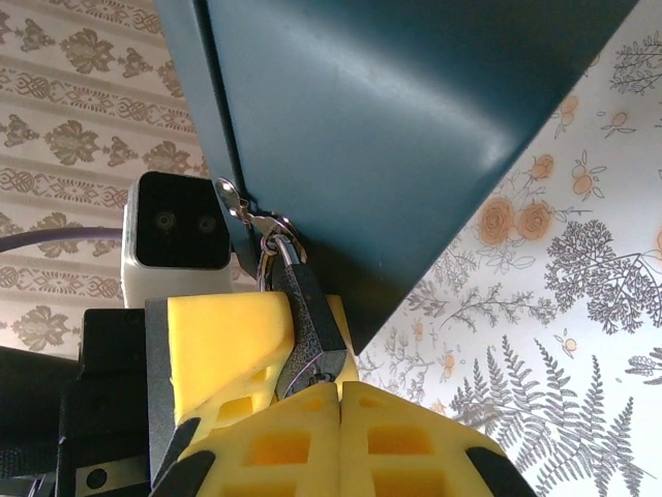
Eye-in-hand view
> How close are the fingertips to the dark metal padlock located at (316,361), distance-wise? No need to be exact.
The dark metal padlock located at (316,361) is located 1 cm from the end effector's fingertips.
